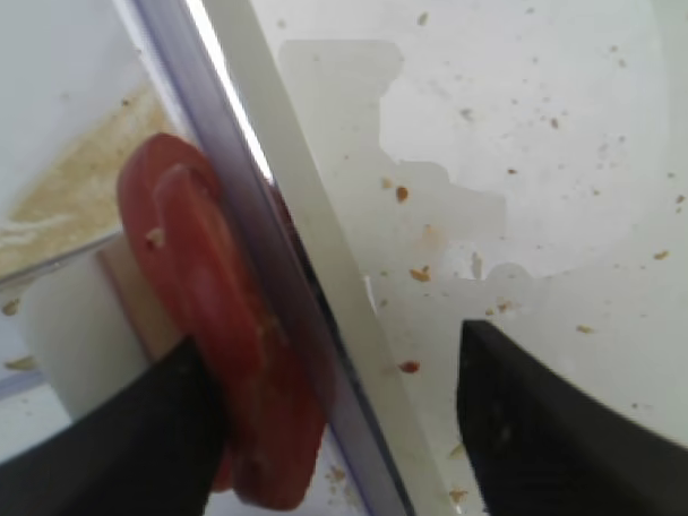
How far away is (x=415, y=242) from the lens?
6.31 inches

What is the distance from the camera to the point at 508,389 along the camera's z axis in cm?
9.1

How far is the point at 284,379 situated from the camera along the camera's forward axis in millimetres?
130

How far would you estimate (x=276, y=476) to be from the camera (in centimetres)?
12.3

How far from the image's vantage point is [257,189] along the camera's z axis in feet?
0.51

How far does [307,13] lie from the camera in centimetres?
14.1

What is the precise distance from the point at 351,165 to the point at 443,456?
9.8 cm

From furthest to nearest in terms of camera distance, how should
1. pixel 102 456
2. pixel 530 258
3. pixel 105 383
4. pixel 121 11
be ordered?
pixel 530 258 > pixel 121 11 > pixel 105 383 > pixel 102 456

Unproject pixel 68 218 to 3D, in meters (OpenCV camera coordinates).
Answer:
(-0.078, -0.011, 0.158)

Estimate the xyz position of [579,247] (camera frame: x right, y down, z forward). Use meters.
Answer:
(0.068, -0.003, 0.161)

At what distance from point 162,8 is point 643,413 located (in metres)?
0.18

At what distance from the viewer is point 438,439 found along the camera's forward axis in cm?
18.0

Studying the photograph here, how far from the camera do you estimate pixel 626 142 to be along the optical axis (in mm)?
152

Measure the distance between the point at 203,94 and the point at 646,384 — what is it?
0.16 meters

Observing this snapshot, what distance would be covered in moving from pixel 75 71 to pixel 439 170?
0.332 ft

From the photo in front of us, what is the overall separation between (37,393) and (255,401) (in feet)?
0.31

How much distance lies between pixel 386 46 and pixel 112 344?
98 mm

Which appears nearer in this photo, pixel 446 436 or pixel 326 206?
pixel 326 206

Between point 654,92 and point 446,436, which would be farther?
point 446,436

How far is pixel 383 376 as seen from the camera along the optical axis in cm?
17.2

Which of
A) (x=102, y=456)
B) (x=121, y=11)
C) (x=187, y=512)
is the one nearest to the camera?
(x=102, y=456)

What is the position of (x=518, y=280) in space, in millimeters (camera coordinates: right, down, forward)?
(51, 6, 164)

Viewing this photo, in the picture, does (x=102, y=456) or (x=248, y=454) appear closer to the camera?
(x=102, y=456)
